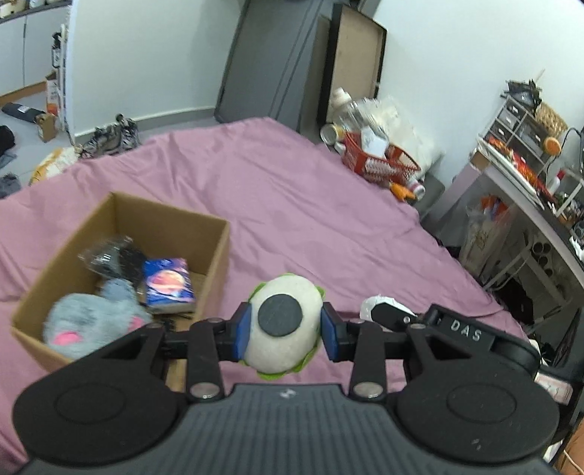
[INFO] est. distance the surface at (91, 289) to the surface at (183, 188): 228 mm
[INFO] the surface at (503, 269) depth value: 712 mm
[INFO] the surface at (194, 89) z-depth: 1370 mm
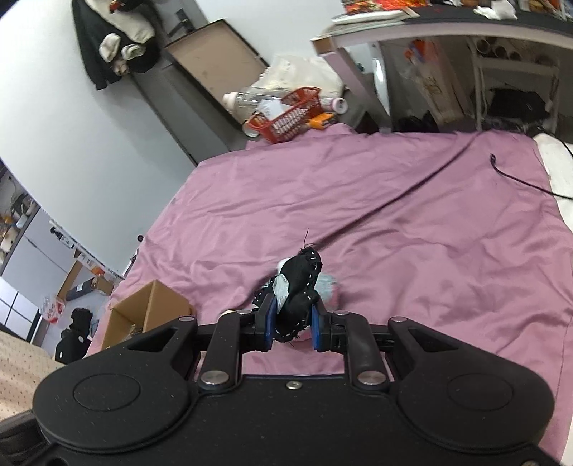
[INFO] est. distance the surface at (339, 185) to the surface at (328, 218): 71 mm
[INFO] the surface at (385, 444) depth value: 36 mm
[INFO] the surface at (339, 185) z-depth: 445 mm
